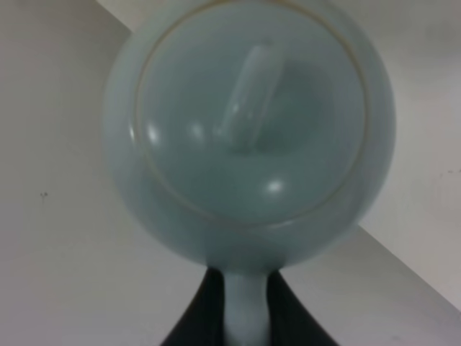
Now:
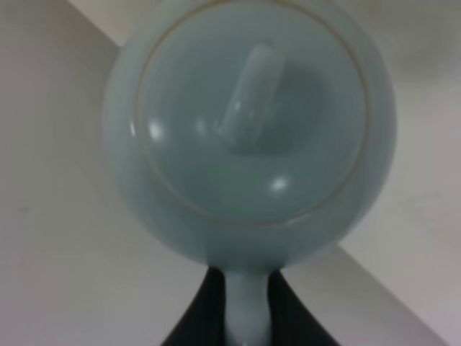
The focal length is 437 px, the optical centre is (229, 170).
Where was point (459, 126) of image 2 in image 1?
out of view
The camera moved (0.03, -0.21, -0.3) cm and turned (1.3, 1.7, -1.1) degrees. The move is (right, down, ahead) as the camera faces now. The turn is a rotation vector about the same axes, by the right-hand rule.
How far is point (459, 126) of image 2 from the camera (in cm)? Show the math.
In image 1: out of view, so can't triangulate
Depth ≈ 19.5 cm
